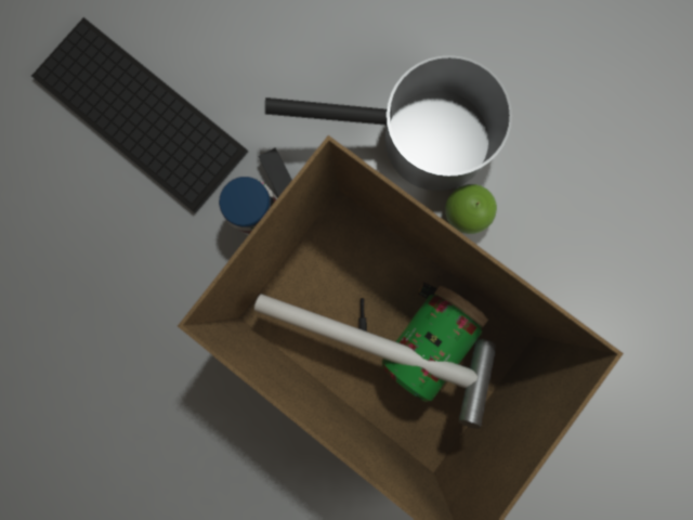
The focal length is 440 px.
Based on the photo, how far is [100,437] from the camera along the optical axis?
670 millimetres

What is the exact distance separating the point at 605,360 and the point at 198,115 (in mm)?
652

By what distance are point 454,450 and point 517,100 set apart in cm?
54.6

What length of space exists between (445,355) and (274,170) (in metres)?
0.367

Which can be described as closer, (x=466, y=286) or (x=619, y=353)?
(x=619, y=353)

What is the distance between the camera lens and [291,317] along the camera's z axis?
0.586 m

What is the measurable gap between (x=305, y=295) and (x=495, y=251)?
0.985 ft

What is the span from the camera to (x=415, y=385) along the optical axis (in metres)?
0.562

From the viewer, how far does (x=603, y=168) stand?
0.682 metres

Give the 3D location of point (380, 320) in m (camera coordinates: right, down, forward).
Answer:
(0.052, 0.092, 0.669)

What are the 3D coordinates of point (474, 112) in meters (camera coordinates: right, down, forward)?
(0.203, -0.234, 0.693)

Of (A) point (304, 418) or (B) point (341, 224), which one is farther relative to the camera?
(B) point (341, 224)

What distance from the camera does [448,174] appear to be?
59.3 cm

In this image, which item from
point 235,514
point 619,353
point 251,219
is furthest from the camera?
point 235,514

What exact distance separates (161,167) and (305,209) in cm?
26.9

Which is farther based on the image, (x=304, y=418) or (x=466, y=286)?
(x=466, y=286)

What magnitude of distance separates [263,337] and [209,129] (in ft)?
1.109

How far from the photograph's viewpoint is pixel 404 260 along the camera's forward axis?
676 mm

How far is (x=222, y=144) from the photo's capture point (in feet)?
2.258

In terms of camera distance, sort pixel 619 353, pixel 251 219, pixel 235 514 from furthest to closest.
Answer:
pixel 235 514 > pixel 251 219 > pixel 619 353

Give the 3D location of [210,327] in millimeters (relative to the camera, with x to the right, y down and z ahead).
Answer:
(-162, 81, 523)

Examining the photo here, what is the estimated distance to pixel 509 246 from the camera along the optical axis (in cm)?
67.6

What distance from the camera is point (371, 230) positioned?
0.682 m
